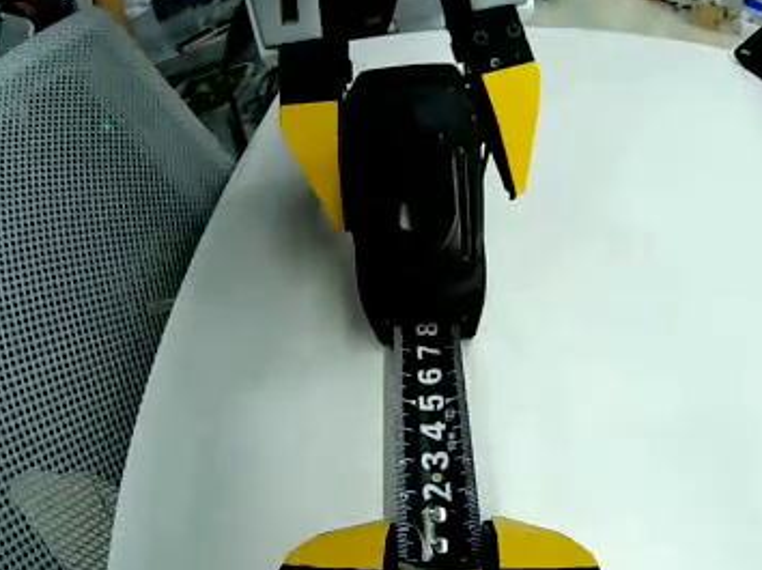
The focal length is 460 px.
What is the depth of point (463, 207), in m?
0.145
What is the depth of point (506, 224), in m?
0.226
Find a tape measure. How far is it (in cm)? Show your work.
Position in the image: (433, 459)
Opposite edges: (396, 449), (469, 445)
Size in the image = √((469 − 396)² + (449 − 445)²) = 73 px
Actual size ≈ 2.2 cm
Depth = focal length × actual size ÷ size in the image = 460 × 2.2 ÷ 73 = 13.9 cm
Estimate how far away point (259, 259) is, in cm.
21.9
